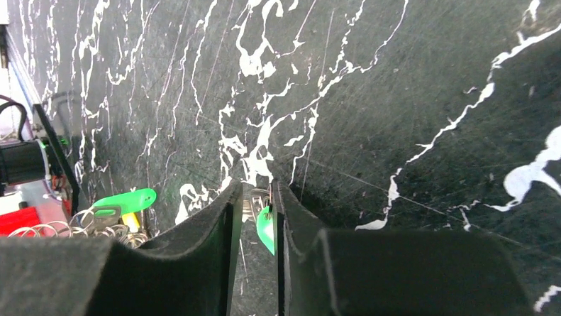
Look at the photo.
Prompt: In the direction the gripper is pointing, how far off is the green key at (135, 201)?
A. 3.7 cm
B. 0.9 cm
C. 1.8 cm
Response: A

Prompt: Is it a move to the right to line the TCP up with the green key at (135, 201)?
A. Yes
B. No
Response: B

